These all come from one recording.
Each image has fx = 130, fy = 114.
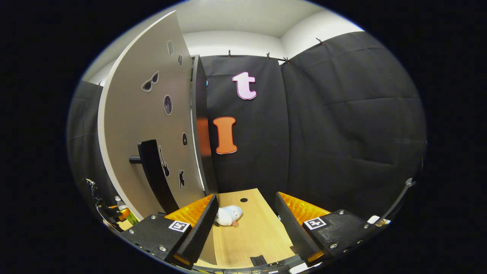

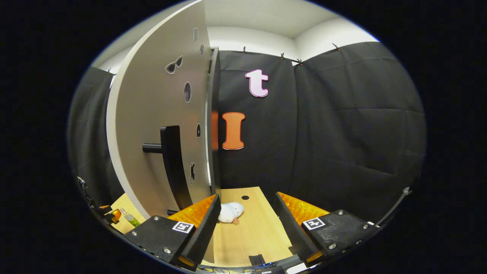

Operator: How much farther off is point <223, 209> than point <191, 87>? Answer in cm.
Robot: 30.9 cm
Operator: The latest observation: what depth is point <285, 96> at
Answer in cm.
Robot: 92.9 cm
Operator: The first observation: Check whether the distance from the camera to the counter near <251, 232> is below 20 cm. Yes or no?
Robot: no
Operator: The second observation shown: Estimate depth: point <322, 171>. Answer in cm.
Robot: 72.7 cm
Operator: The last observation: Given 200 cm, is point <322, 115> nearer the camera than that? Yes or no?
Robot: yes
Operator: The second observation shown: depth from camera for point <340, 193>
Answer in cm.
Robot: 54.6 cm
